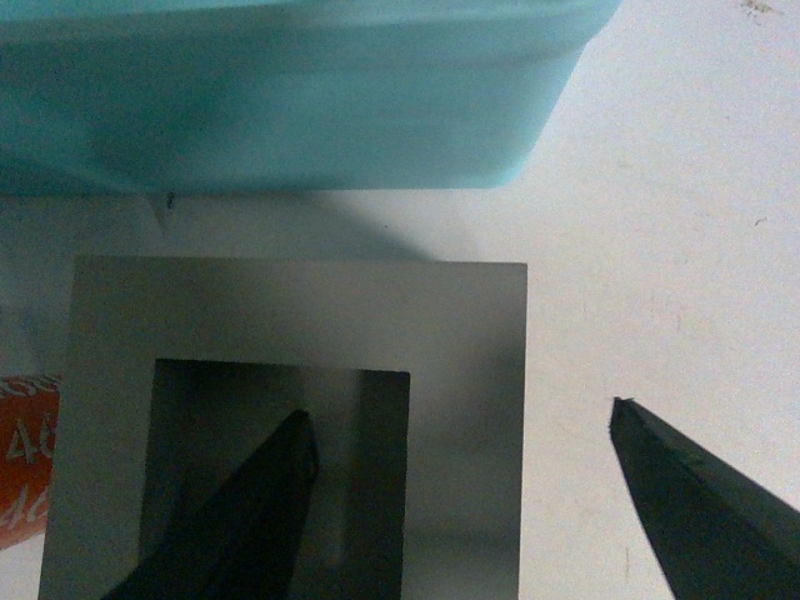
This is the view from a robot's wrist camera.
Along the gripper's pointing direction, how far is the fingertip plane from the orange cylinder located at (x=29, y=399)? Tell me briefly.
Looks like 0.030 m.
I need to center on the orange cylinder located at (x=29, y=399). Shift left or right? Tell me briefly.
Left, as far as I can tell.
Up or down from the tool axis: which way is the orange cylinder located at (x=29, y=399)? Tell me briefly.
Move the gripper down.
